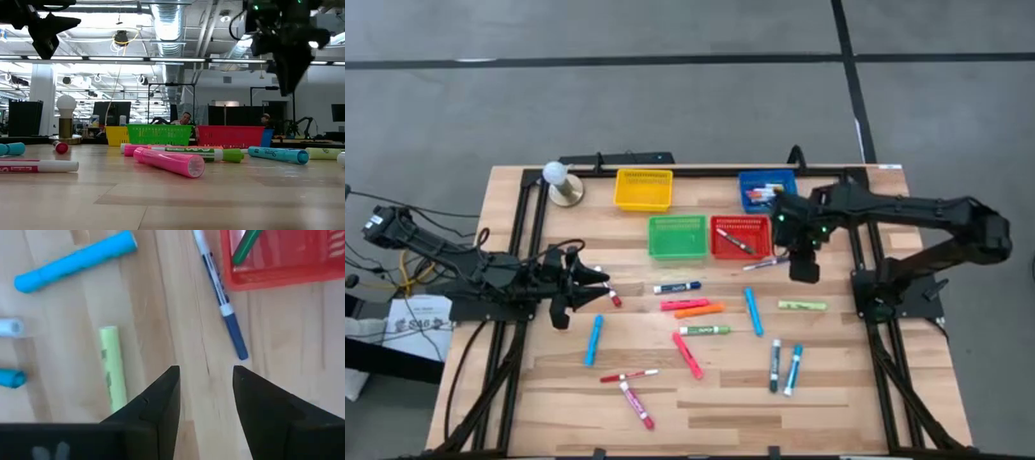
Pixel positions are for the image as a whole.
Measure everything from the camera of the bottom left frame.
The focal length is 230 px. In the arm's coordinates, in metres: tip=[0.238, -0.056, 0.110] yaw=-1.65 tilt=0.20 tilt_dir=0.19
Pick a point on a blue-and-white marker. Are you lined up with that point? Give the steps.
Blue-and-white marker: at (220, 294)
Where the gripper would land: (201, 332)
Gap right in the picture ~ 0.016 m
Gap up in the picture ~ 0.037 m
Picture right, in the arm's axes = (cos(yaw), sin(yaw)) = (cos(-1.65), sin(-1.65)) = (-0.079, -0.997)
Picture up, in the arm's axes = (-sin(yaw), cos(yaw)) = (0.997, -0.079)
Move = gap right * picture right + gap up * picture up = 0.016 * (-0.079, -0.997) + 0.037 * (0.997, -0.079) = (0.036, -0.019) m
Goal = tip + move = (0.238, -0.056) + (0.036, -0.019) = (0.274, -0.075) m
Length of the move = sqrt(0.036**2 + (-0.019)**2) = 0.041 m
Lined up (within 0.02 m)? 0.041 >= 0.02, so no
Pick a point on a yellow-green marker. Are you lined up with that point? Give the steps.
Yellow-green marker: at (112, 376)
Where the gripper would land: (201, 332)
Gap right in the picture ~ -0.086 m
Gap up in the picture ~ -0.042 m
Picture right, in the arm's axes = (cos(yaw), sin(yaw)) = (cos(-1.65), sin(-1.65)) = (-0.079, -0.997)
Picture up, in the arm's axes = (-sin(yaw), cos(yaw)) = (0.997, -0.079)
Move = gap right * picture right + gap up * picture up = -0.086 * (-0.079, -0.997) + (-0.042) * (0.997, -0.079) = (-0.035, 0.089) m
Goal = tip + move = (0.238, -0.056) + (-0.035, 0.089) = (0.203, 0.033) m
Length of the move = sqrt((-0.035)**2 + 0.089**2) = 0.096 m
Lined up (within 0.02 m)? 0.096 >= 0.02, so no
